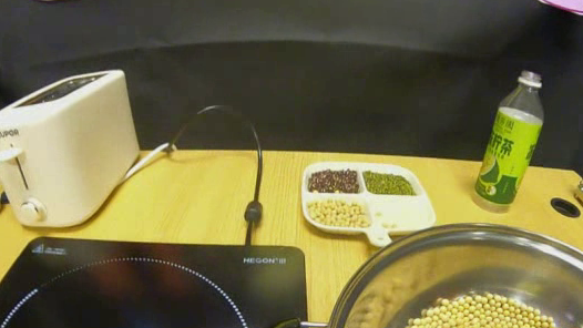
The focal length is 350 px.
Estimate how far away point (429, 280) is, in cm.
26.0
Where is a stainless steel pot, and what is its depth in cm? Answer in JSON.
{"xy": [456, 259], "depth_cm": 26.5}
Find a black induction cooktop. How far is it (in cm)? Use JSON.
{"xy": [111, 313], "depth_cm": 20.4}
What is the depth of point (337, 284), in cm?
30.3
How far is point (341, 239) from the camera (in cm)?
35.5
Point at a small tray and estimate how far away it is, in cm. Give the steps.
Position in the image: (401, 213)
Edges: (302, 204), (431, 204)
Apparent size = 431 − 302 = 129 px
Actual size ≈ 15.3 cm
Distance from the camera = focal length × actual size / apparent size = 350 × 15.3 / 129 = 41.5 cm
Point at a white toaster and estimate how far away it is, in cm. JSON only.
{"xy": [61, 137], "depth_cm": 28.4}
